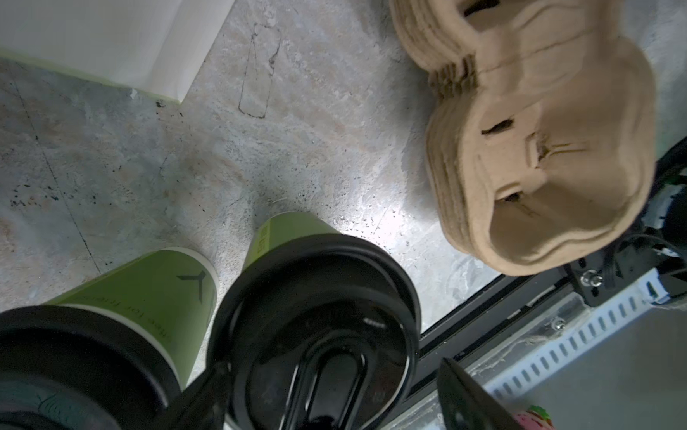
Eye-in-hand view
Point (326,97) sits 0.188 meters from the camera.
The z-distance from the camera to point (64,418) is 0.087 meters.
Looking at point (548,291) and point (268,25), the camera sits closer to point (268,25).
